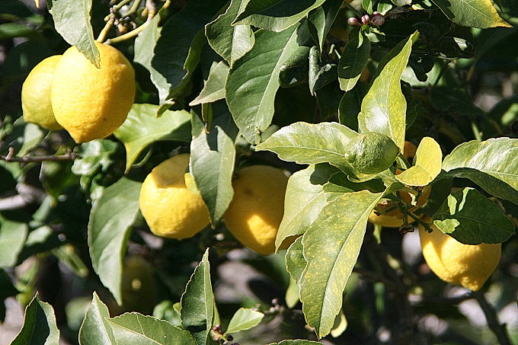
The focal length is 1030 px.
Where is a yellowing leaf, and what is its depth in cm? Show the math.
Pixel: (423, 164)
Opposite edges: (410, 185), (436, 142)
Size in the image = √((436 - 410)² + (185 - 142)²) = 50 px
Physical size ≈ 3.6 cm
Depth = focal length · physical size / size in the image = 1030 · 3.6 / 50 = 74.2 cm
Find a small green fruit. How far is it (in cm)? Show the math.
Pixel: (371, 152)
Opposite edges: (345, 155), (398, 149)
Size in the image = √((398 - 345)² + (155 - 149)²) = 53 px
Physical size ≈ 3.9 cm
Depth = focal length · physical size / size in the image = 1030 · 3.9 / 53 = 75.8 cm
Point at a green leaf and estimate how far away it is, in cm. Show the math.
Pixel: (332, 256)
Opposite edges: (311, 324), (353, 192)
Size in the image = √((353 - 311)² + (324 - 192)²) = 139 px
Physical size ≈ 10.1 cm
Depth = focal length · physical size / size in the image = 1030 · 10.1 / 139 = 74.8 cm
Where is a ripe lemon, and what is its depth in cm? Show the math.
Pixel: (92, 93)
Opposite edges: (75, 141), (109, 46)
Size in the image = √((109 - 75)² + (141 - 46)²) = 101 px
Physical size ≈ 9.1 cm
Depth = focal length · physical size / size in the image = 1030 · 9.1 / 101 = 92.8 cm
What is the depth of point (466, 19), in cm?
77.1
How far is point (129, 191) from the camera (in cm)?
107.8
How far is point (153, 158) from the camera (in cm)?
110.7
